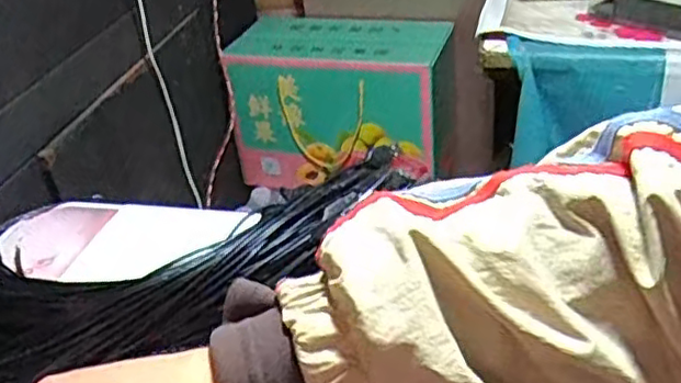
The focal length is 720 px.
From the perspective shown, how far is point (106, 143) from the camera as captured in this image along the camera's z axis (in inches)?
31.95

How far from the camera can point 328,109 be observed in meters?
1.041

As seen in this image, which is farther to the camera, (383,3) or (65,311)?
(383,3)

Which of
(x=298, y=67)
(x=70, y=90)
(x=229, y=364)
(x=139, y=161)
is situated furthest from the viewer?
(x=298, y=67)

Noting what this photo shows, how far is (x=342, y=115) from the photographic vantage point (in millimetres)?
1040

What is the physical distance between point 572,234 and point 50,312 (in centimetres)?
36.3

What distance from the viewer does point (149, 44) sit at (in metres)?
0.881

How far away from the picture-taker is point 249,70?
1.045 m

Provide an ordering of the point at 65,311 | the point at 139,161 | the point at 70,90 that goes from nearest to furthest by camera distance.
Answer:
the point at 65,311
the point at 70,90
the point at 139,161

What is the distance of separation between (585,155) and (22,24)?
1.837 ft

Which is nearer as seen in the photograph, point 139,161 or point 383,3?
point 139,161

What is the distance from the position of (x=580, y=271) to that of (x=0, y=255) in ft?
1.665

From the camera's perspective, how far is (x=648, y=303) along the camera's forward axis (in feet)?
0.989

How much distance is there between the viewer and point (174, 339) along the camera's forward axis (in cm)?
48.1

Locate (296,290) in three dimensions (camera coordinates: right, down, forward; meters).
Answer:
(-0.019, 0.042, 0.310)

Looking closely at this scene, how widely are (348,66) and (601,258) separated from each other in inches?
27.70

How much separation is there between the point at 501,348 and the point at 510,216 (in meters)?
0.056

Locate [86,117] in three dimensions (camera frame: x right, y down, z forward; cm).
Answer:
(-27.6, -8.0, 78.1)

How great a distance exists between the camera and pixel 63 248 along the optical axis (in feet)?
2.085

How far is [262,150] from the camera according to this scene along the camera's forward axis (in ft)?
3.705

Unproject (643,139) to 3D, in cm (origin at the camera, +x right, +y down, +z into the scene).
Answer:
(12.9, -2.2, 30.9)

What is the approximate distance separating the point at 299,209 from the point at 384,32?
23.57 inches

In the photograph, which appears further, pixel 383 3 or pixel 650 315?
pixel 383 3
